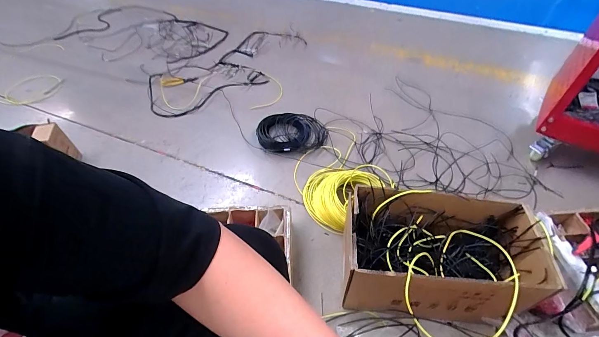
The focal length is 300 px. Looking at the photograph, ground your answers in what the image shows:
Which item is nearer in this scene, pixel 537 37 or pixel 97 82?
pixel 97 82

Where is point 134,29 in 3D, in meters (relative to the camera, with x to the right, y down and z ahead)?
(-0.898, -0.757, 1.627)

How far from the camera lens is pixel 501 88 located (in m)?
1.39

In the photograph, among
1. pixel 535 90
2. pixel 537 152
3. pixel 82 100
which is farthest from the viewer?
pixel 82 100

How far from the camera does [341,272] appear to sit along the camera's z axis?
2.645ft

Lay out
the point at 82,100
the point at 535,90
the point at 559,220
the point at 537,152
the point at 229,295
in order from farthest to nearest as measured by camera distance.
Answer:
the point at 82,100, the point at 535,90, the point at 537,152, the point at 559,220, the point at 229,295

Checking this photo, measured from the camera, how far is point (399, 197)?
0.70 metres

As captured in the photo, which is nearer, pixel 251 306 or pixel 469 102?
pixel 251 306

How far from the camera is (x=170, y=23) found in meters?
1.69

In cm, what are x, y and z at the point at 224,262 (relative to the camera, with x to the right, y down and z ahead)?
(-6.7, 8.4, 26.6)

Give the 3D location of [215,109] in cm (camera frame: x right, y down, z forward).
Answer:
(-36.6, -25.8, 130.0)

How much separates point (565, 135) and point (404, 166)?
1.687ft

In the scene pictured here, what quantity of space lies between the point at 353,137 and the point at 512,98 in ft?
2.72

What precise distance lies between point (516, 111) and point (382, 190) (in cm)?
104.9

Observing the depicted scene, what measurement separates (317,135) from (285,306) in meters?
0.92

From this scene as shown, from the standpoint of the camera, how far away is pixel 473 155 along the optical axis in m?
1.09

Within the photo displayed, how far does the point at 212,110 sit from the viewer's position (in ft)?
4.26

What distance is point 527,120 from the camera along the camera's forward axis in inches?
51.99

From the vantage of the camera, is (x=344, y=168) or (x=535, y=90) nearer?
(x=344, y=168)

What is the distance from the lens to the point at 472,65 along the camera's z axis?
4.784 ft

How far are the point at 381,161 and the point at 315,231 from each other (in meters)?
0.38

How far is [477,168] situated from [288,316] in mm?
1008

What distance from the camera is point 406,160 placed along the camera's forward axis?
42.58 inches
